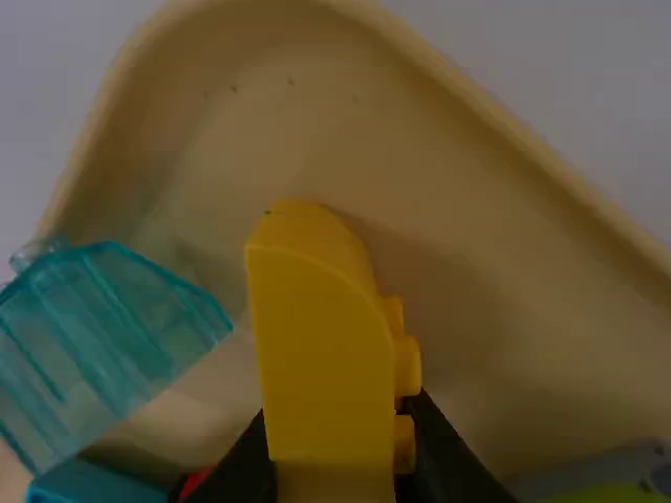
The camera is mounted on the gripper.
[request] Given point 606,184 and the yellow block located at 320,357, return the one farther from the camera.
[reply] point 606,184
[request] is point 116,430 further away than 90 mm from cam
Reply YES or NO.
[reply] YES
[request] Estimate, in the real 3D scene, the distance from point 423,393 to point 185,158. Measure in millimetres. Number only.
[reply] 70
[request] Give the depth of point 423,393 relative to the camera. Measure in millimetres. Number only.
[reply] 84
